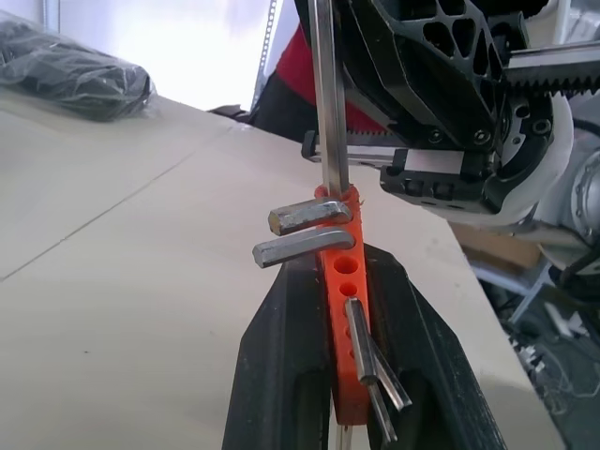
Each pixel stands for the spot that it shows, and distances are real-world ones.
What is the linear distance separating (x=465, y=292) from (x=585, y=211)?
22.5 cm

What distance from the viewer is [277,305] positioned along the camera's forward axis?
0.069m

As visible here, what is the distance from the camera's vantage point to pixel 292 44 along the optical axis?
718 mm

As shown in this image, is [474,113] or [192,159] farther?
[192,159]

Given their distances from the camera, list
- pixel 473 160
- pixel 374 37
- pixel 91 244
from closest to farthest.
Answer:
1. pixel 374 37
2. pixel 473 160
3. pixel 91 244

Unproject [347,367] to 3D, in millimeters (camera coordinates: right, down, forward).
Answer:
(8, 23, 61)

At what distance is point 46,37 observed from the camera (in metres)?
0.483

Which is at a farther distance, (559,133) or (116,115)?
(116,115)

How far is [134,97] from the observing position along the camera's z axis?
19.23 inches

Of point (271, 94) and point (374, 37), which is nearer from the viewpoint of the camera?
point (374, 37)

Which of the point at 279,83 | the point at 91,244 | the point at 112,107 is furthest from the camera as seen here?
the point at 279,83

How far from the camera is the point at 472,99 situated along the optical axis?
0.086 meters

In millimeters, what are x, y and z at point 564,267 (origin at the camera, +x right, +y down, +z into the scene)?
(157, 24, 214)

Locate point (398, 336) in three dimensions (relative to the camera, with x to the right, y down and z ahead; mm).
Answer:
(17, 18, 62)

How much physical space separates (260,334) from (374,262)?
0.030 metres

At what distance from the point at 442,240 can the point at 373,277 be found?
44.7cm

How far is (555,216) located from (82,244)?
0.306 meters

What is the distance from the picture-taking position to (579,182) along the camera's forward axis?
17.6 cm

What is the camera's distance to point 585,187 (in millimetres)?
175

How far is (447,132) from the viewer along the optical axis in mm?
95

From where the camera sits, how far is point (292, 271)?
3.00 inches

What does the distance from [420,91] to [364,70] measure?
0.047ft
